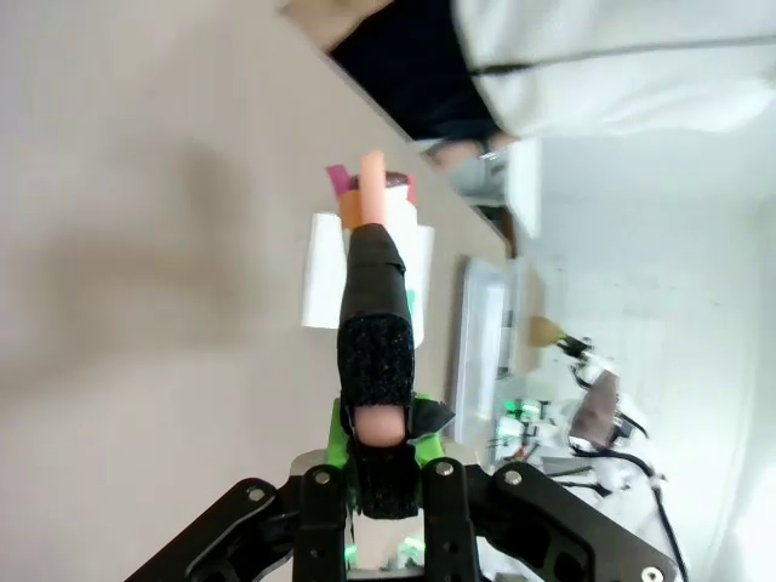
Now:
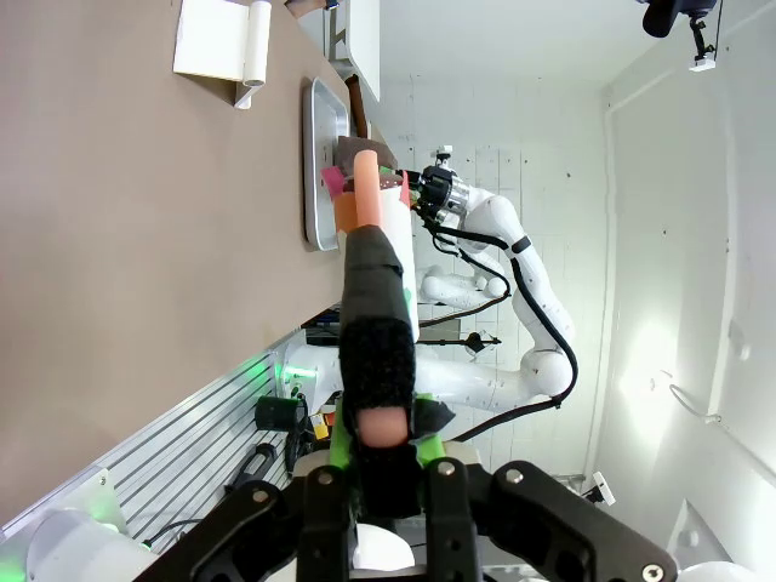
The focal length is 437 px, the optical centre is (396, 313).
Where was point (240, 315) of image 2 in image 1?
[367, 547]
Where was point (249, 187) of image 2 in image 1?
hidden
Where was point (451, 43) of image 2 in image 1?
[601, 162]
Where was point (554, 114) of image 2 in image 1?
[703, 237]
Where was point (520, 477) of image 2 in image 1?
on the gripper
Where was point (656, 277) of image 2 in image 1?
out of view
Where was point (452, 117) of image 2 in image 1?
[601, 238]
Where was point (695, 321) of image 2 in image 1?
out of view
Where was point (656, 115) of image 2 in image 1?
out of view
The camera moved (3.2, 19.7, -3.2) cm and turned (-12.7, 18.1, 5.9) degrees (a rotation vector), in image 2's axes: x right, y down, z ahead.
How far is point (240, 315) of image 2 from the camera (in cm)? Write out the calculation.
Same point in image 1: (367, 547)
Lens distortion: too large to triangulate
Depth ≈ 57.4 cm
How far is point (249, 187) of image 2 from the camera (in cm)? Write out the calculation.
Same point in image 1: hidden, so can't triangulate
Depth ≈ 58.3 cm
